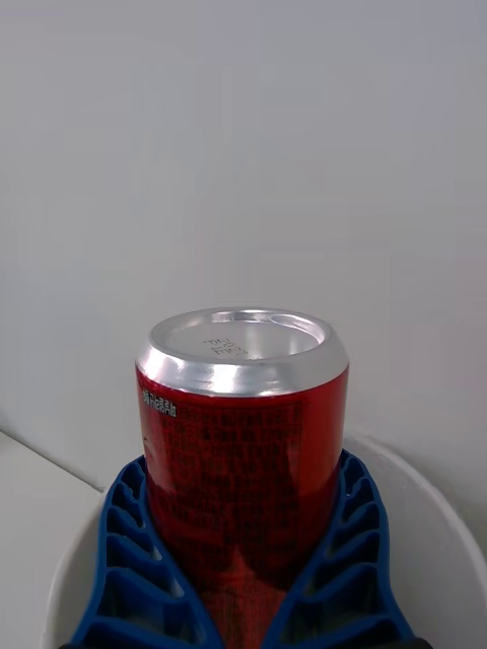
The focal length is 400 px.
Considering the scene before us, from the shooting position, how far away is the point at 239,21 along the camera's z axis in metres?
0.197

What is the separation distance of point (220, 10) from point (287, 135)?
7.1cm

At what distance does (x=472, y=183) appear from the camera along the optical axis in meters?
0.169

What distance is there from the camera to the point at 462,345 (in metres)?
0.197

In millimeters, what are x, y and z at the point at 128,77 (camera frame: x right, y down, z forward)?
(-72, -157, 249)

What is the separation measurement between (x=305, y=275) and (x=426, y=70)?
0.109 m

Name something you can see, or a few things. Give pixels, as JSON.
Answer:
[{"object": "can", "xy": [242, 446]}]

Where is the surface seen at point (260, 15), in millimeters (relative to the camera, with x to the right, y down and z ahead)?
(9, -150, 191)

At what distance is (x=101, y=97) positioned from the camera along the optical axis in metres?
0.268

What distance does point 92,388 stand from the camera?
0.424 meters

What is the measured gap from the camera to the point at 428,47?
15.8cm

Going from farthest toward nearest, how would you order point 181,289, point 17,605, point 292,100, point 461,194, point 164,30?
point 17,605 → point 181,289 → point 164,30 → point 292,100 → point 461,194

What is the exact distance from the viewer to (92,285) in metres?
0.353

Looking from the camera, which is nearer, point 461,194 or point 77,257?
point 461,194

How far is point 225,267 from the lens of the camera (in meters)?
0.260

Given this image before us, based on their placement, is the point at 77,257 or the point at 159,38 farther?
the point at 77,257

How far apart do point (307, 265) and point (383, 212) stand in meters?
0.051

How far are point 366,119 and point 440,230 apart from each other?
0.201ft
